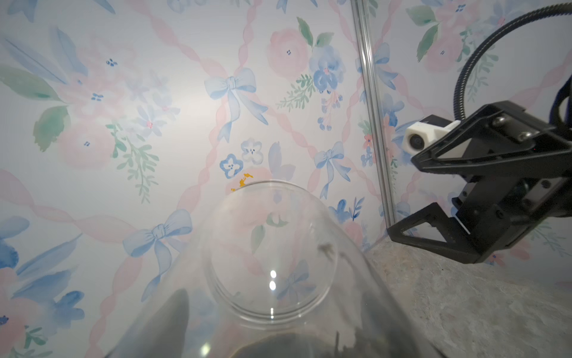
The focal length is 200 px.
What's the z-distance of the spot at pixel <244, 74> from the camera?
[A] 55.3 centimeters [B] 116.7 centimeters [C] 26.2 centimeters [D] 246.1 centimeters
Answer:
A
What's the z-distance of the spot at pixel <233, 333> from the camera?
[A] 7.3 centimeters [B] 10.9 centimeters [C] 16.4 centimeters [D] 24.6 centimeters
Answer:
D
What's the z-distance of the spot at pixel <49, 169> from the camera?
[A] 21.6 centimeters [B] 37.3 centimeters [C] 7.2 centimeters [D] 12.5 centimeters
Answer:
B
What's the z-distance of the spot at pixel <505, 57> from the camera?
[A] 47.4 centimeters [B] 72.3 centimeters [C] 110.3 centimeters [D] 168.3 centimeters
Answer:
A
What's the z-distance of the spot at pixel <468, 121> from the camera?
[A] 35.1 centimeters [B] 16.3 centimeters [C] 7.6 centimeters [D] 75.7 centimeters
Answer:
B
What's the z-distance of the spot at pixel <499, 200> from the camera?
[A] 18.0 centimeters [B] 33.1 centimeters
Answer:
A
